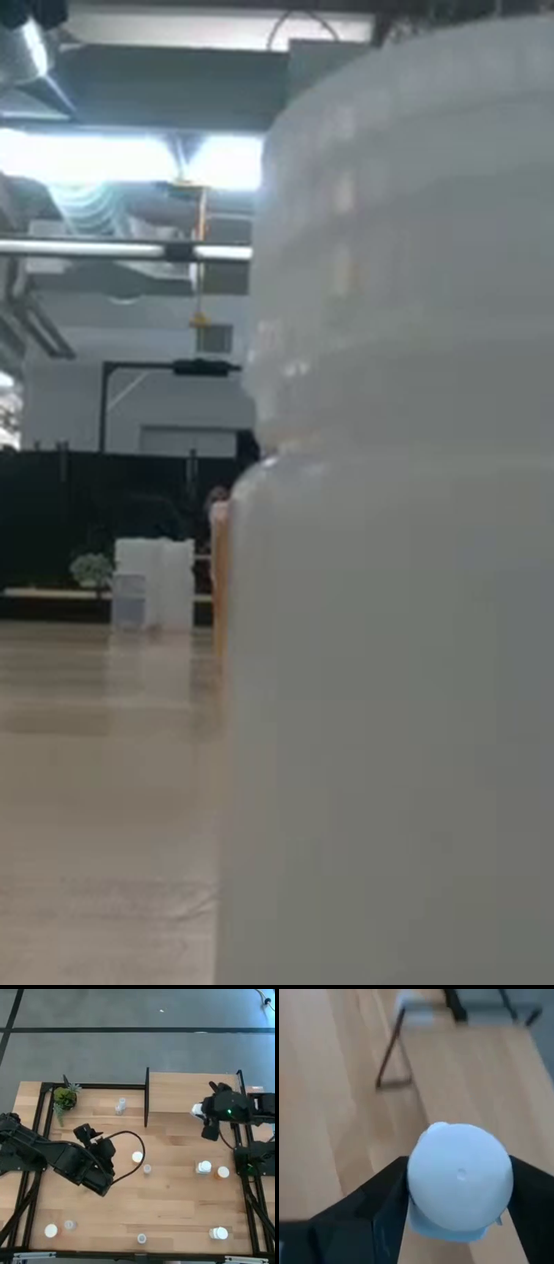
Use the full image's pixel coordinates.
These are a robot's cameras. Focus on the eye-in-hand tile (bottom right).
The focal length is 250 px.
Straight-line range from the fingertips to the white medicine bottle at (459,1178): 23 mm.
